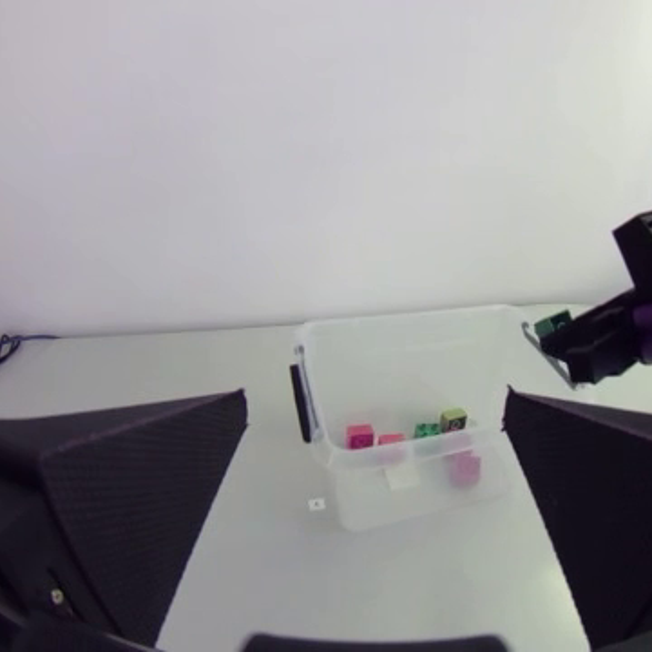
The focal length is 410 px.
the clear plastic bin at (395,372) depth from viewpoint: 492 millimetres
